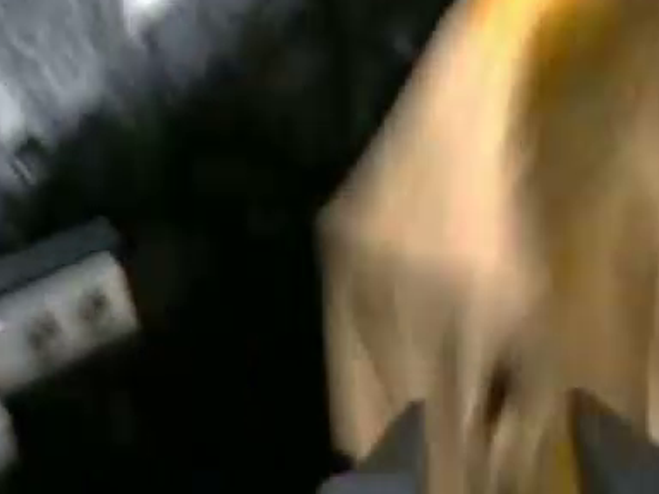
depth from camera for point [332, 76]
Report lengths in inches. Answer in JSON. Answer: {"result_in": 7.6}
Say the depth of point [206, 64]. Report lengths in inches. Answer in JSON. Answer: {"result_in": 7.4}
please estimate depth for point [119, 331]
Report lengths in inches. Answer in JSON. Answer: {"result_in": 7.9}
